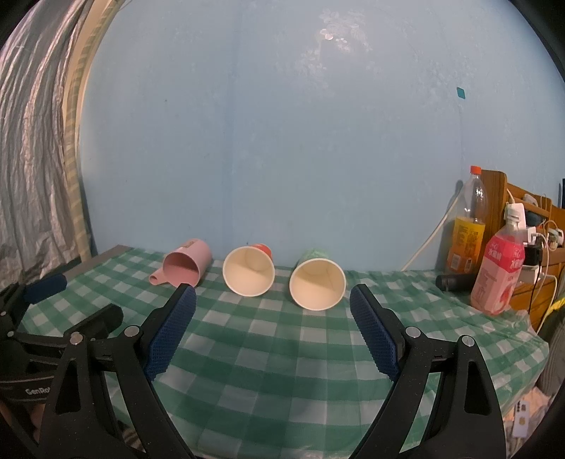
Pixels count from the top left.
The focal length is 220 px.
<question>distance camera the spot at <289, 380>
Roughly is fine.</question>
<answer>19 centimeters.</answer>
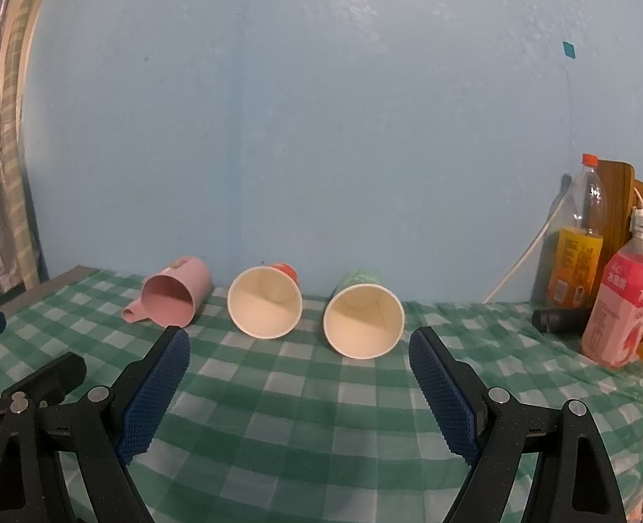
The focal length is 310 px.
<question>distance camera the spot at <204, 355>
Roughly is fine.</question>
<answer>31 centimeters.</answer>
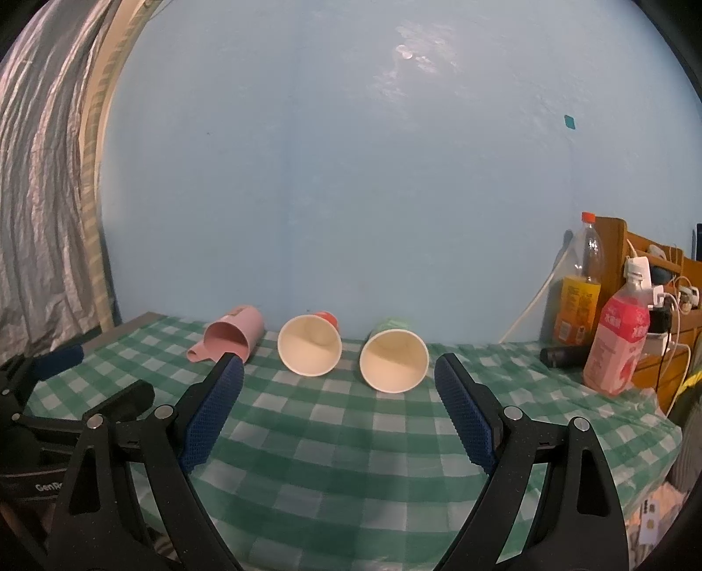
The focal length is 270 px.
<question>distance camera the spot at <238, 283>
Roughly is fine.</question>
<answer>48 centimeters.</answer>
